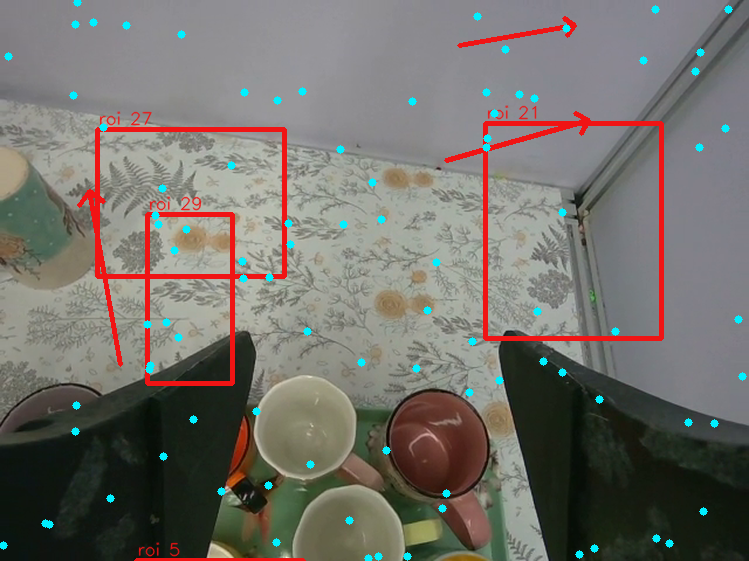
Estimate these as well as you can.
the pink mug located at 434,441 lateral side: right
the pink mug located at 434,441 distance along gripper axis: 0.103 m
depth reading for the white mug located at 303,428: 0.424 m
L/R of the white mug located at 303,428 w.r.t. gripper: left
